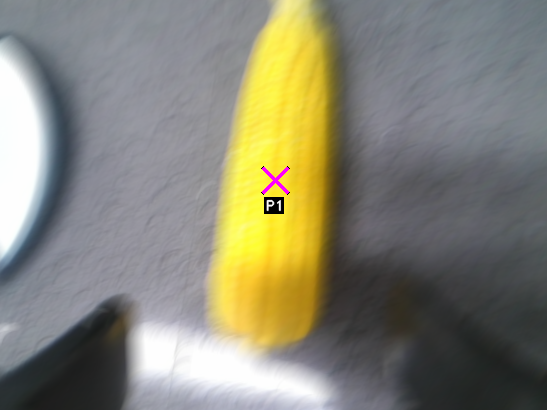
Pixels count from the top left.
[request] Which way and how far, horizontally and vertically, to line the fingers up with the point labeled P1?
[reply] right by 0.005 m, up by 0.014 m
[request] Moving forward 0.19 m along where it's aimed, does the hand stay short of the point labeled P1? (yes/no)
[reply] no
